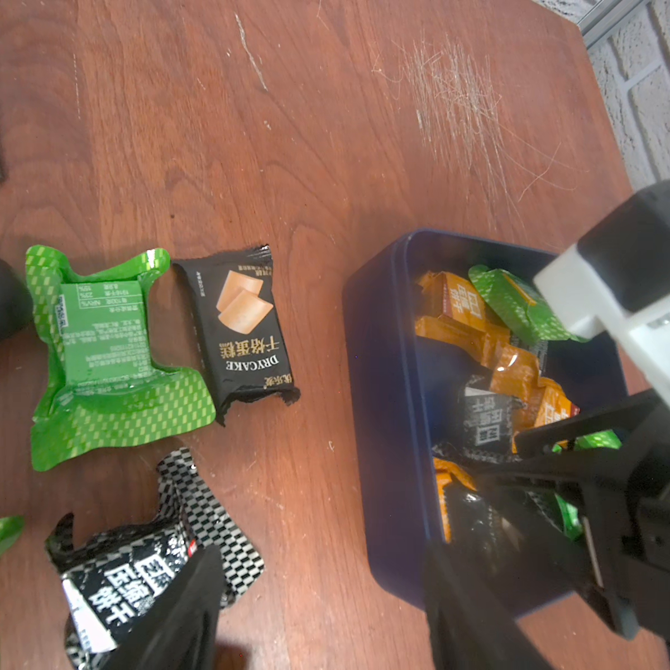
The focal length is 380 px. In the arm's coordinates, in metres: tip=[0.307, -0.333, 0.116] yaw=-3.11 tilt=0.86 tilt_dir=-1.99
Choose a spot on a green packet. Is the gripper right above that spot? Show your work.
Green packet: at (116, 401)
Going straight down, the gripper lands at: (230, 513)
Offset right in the image ≈ -0.056 m
Offset up in the image ≈ 0.045 m
Image right, in the arm's axes = (cos(yaw), sin(yaw)) = (cos(-3.11), sin(-3.11)) = (-1.000, -0.032)
Image up, in the arm's axes = (-sin(yaw), cos(yaw)) = (0.032, -1.000)
Move = offset right * image right + offset up * image up = -0.056 * (-1.000, -0.032) + 0.045 * (0.032, -1.000) = (0.057, -0.043) m
Target = tip + move = (0.307, -0.333) + (0.057, -0.043) = (0.364, -0.376) m
Length of the move = sqrt(0.057^2 + (-0.043)^2) = 0.071 m
Lined up (within 0.02 m)? 0.071 >= 0.02, so no
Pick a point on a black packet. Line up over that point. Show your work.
Black packet: at (239, 329)
Going straight down, the gripper lands at: (230, 513)
Offset right in the image ≈ -0.005 m (measured parallel to the ground, though from here the point appears right of the landing spot)
Offset up in the image ≈ 0.082 m
Image right, in the arm's axes = (cos(yaw), sin(yaw)) = (cos(-3.11), sin(-3.11)) = (-1.000, -0.032)
Image up, in the arm's axes = (-sin(yaw), cos(yaw)) = (0.032, -1.000)
Move = offset right * image right + offset up * image up = -0.005 * (-1.000, -0.032) + 0.082 * (0.032, -1.000) = (0.008, -0.082) m
Target = tip + move = (0.307, -0.333) + (0.008, -0.082) = (0.315, -0.415) m
Length of the move = sqrt(0.008^2 + (-0.082)^2) = 0.082 m
Lined up already (within 0.02 m)? 0.082 >= 0.02, so no
